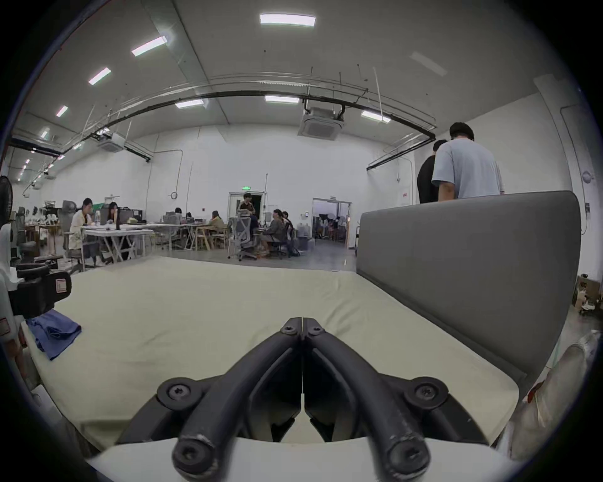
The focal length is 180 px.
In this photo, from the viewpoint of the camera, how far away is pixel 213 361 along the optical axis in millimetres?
356

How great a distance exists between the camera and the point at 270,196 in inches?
279.69

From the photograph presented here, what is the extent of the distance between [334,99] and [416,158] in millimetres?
5379

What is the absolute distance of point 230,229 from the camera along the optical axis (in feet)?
18.968

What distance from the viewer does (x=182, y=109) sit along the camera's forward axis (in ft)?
15.493

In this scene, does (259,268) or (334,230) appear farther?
(334,230)

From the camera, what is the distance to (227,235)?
19.086 ft

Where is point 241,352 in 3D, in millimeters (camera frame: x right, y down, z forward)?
(-164, 308, 415)

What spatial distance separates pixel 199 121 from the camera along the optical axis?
5.918 meters

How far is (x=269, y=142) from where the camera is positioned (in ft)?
22.411

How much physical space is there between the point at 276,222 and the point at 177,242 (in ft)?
9.982

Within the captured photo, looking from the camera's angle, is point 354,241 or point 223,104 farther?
point 354,241

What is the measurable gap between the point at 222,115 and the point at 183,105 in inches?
67.12

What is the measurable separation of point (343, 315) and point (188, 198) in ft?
26.414

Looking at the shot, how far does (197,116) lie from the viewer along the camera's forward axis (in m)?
5.509

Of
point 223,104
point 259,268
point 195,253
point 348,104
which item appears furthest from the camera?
point 223,104

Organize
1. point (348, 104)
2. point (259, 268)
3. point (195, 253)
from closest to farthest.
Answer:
point (259, 268) → point (348, 104) → point (195, 253)

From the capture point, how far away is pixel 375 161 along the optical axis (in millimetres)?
7412

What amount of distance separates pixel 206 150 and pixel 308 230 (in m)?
5.755

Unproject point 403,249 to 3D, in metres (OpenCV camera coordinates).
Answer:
(0.544, 0.045, 0.855)

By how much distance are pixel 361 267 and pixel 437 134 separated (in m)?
7.344

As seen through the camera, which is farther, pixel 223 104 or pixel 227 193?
pixel 227 193

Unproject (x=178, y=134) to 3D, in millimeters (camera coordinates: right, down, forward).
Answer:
(-5810, -5053, 6158)
